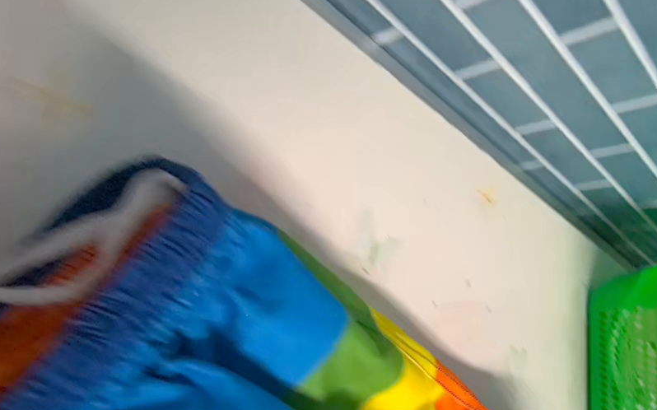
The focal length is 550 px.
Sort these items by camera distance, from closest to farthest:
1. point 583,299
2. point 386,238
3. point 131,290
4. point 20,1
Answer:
point 131,290 → point 20,1 → point 386,238 → point 583,299

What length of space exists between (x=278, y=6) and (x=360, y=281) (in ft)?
0.526

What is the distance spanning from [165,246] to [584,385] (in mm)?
519

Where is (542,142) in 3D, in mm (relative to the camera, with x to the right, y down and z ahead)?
(186, -49, 469)

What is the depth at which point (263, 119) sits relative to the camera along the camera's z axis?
30.9 centimetres

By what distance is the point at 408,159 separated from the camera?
15.48 inches

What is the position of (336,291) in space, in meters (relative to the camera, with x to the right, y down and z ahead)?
(0.004, 0.040, 0.263)

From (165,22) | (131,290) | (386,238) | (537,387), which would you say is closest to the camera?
(131,290)

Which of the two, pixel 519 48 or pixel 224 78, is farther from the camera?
pixel 519 48

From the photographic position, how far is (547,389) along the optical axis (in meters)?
0.502

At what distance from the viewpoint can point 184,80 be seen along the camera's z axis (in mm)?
279

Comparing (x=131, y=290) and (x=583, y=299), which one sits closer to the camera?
(x=131, y=290)

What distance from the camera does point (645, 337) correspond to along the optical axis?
0.514 m

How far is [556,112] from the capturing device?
1.404 feet

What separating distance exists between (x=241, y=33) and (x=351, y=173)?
4.02 inches

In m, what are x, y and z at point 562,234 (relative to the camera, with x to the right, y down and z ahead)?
(0.245, 0.031, 0.558)

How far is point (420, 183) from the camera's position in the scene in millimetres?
399

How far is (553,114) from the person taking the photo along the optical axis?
43.2 centimetres

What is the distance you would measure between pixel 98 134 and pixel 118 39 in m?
0.043

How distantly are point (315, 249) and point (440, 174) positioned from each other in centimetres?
14.1

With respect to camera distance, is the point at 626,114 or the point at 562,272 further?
the point at 562,272

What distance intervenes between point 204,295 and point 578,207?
0.479 m

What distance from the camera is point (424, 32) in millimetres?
378
